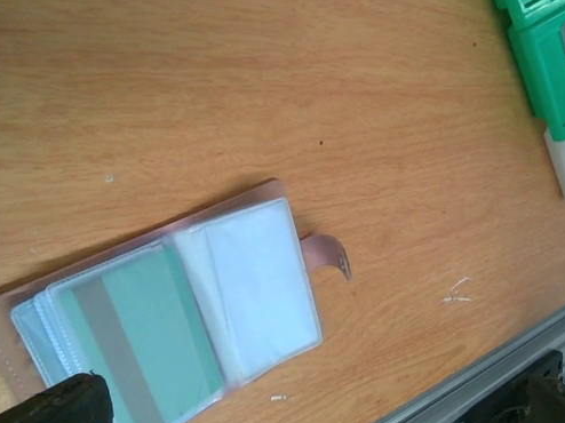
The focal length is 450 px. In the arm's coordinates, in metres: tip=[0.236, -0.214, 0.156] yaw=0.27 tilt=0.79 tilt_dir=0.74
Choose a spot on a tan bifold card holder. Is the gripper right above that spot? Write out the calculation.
Tan bifold card holder: at (184, 311)
Spot straight below the gripper: (112, 288)
Gap right in the picture ≈ 0.034 m
Gap up in the picture ≈ -0.017 m
Picture right, in the arm's axes = (cos(yaw), sin(yaw)) = (cos(0.27), sin(0.27)) = (0.964, 0.267)
Picture up, in the arm's axes = (-sin(yaw), cos(yaw)) = (-0.267, 0.964)
Move = gap right × picture right + gap up × picture up = 0.034 × (0.964, 0.267) + (-0.017) × (-0.267, 0.964) = (0.037, -0.007) m
Goal = tip + move = (0.236, -0.214) + (0.037, -0.007) = (0.273, -0.221) m
Length of the move = √(0.037² + (-0.007)²) = 0.038 m
Lined up (within 0.02 m)? 0.038 ≥ 0.02, so no
